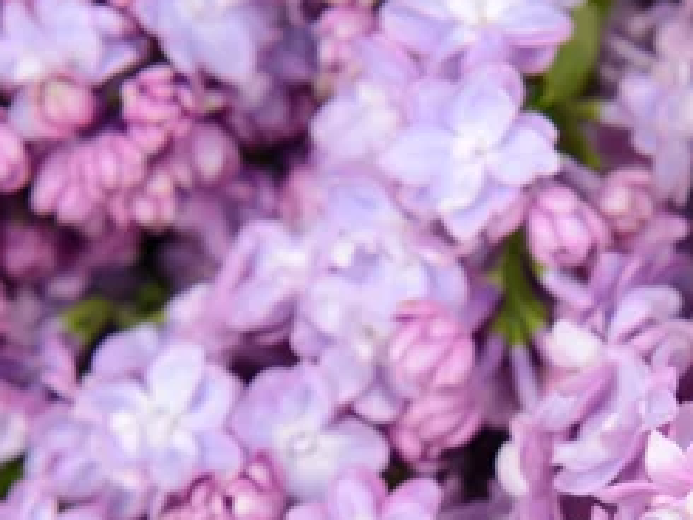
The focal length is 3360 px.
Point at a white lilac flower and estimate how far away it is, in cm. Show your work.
Location: (470, 151)
Edges: (414, 210), (521, 83)
Size in the image = sqrt((521 - 414)^2 + (210 - 83)^2) = 166 px
Actual size: about 2.0 cm
Depth = focal length * actual size / size in the image = 3360 * 2.0 / 166 = 40.5 cm
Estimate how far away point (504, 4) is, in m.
0.398
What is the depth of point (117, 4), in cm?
40.9
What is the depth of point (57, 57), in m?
0.407
